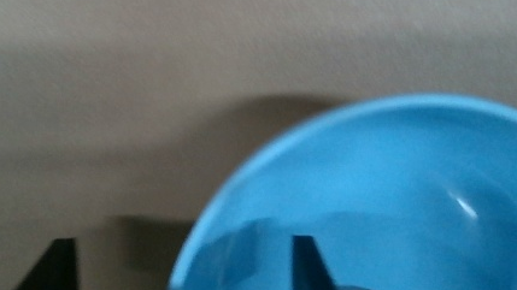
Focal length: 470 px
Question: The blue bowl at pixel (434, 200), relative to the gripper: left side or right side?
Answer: The answer is right.

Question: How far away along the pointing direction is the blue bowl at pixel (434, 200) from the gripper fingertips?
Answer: It's 0.2in.

